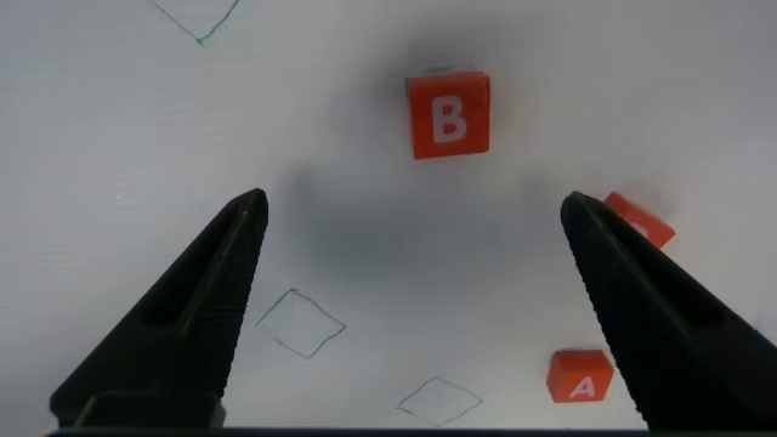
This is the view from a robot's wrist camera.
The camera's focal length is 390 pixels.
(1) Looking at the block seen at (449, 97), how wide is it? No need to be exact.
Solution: approximately 3 centimetres
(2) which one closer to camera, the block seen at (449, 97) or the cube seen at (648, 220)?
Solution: the block
